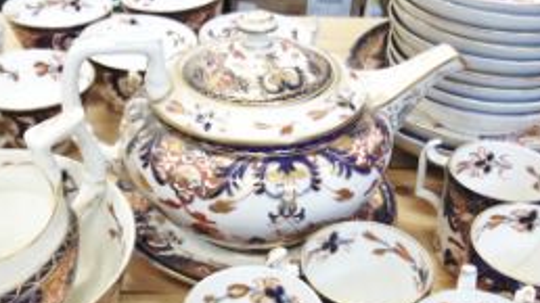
I need the actual distance from pixel (291, 118) to pixel (513, 107), not the on-screen one.
(A) 80.9 cm
(B) 38.4 cm
(C) 18.2 cm
(C) 18.2 cm
Estimate the camera's range to the teapot at (250, 132).
(A) 110.2 cm
(B) 55.5 cm
(B) 55.5 cm
I'd like the distance from the camera to pixel (513, 107).
(A) 67.4 cm
(B) 99.9 cm
(A) 67.4 cm
Tell me the distance from the viewpoint to pixel (59, 270).
(A) 226.2 cm
(B) 462.5 cm
(C) 54.1 cm
(D) 110.7 cm
(C) 54.1 cm
How far is pixel (534, 101) from where the picture was taken?
(A) 67.5 cm
(B) 312.7 cm
(C) 112.5 cm
(D) 187.6 cm
(A) 67.5 cm
Camera distance of pixel (291, 118)?
(A) 11.6 cm
(B) 5.3 cm
(C) 25.6 cm
(D) 56.2 cm
(D) 56.2 cm
